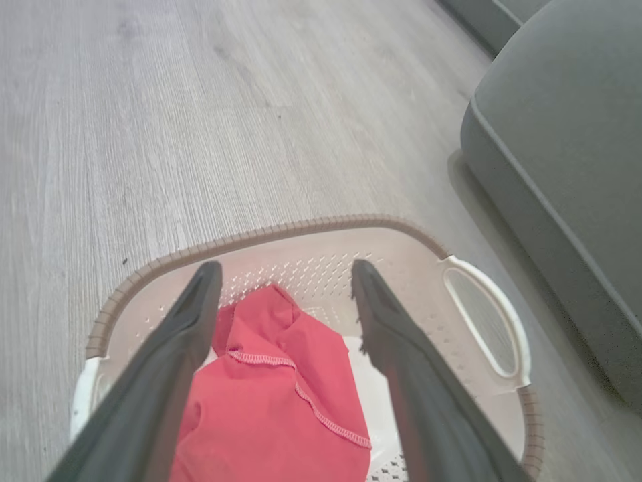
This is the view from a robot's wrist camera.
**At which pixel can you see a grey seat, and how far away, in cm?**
(x=606, y=168), 40.2 centimetres

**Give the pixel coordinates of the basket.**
(x=272, y=230)

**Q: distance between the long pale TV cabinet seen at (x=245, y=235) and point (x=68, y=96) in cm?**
Not visible.

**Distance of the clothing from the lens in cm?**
25.8

